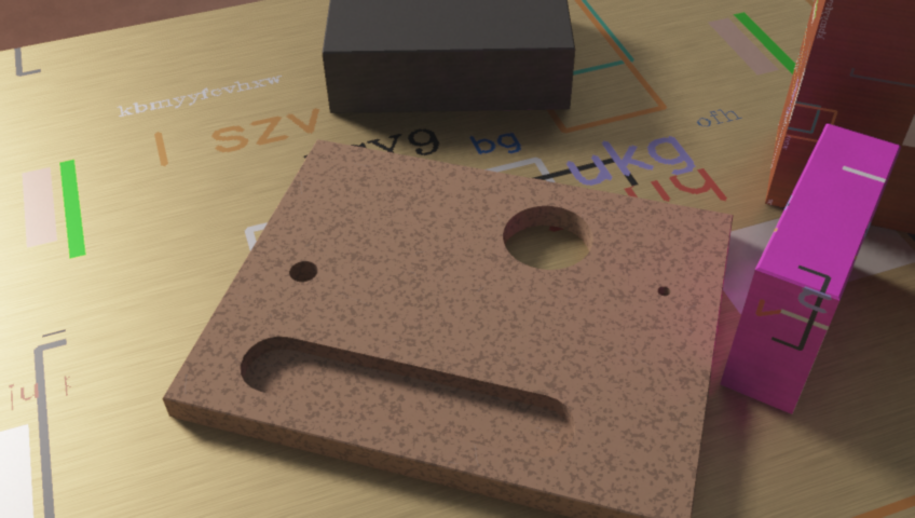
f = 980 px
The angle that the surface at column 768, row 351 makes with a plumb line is 0 degrees.
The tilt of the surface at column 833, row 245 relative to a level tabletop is 0 degrees.
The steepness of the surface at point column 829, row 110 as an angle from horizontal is 90 degrees.
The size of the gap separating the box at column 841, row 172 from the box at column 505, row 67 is 12.7 centimeters.
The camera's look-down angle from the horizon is 47 degrees.
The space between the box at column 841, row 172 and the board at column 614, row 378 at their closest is 0.5 centimeters.
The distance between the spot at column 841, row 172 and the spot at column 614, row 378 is 11.1 centimeters.
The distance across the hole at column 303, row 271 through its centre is 1.2 centimeters.
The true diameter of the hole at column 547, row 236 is 3.8 centimeters.
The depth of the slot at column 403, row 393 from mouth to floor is 0.8 centimeters.
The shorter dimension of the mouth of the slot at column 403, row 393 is 2.7 centimeters.
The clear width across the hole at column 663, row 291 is 0.5 centimeters.
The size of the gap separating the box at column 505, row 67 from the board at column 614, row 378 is 3.3 centimeters.
